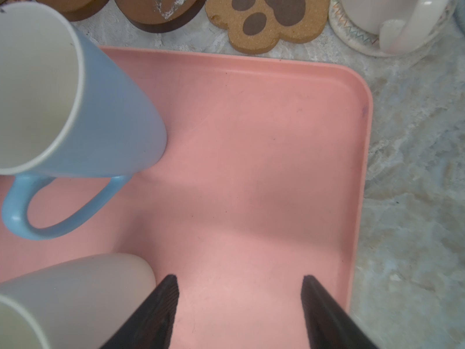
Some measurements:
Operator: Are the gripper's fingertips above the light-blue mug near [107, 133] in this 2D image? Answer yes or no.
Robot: No.
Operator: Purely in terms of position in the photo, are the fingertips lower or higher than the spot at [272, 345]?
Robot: Higher.
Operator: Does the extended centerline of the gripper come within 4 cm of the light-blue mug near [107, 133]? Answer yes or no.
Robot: No.
